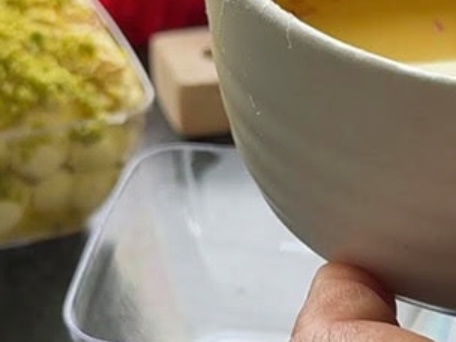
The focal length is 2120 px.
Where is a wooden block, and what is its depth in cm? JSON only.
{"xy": [188, 81], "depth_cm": 52.9}
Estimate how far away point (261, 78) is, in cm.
39.6
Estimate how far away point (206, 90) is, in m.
0.530
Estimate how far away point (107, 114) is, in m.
0.495
